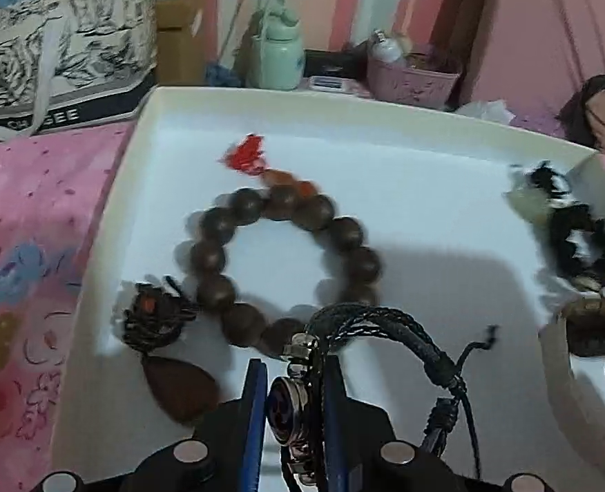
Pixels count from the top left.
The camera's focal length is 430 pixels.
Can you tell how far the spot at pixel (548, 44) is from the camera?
From where the picture was taken, the spot at pixel (548, 44) is about 73.7 centimeters away.
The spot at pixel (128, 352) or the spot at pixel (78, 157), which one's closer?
Between the spot at pixel (78, 157) and the spot at pixel (128, 352), the one closer to the camera is the spot at pixel (128, 352).
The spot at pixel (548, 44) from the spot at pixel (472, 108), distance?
The spot at pixel (472, 108) lies at a distance from the spot at pixel (548, 44) of about 24.4 centimeters.
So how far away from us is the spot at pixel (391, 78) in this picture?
Seen from the camera, the spot at pixel (391, 78) lies at a depth of 82.6 centimeters.
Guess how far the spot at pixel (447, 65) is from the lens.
The camera is separated from the spot at pixel (447, 65) by 85.9 centimeters.
